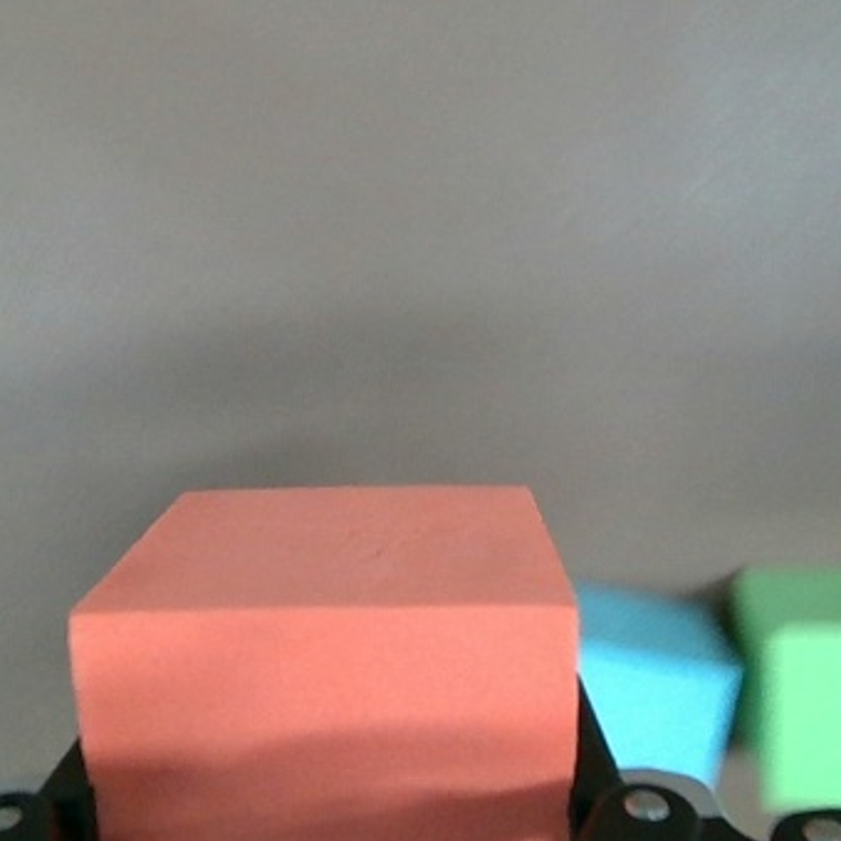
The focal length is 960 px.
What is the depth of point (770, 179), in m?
0.346
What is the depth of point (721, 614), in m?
0.361
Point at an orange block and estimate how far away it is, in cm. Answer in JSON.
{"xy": [327, 676], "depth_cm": 11.6}
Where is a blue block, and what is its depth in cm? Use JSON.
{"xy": [659, 664], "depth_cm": 30.9}
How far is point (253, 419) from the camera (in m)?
0.372
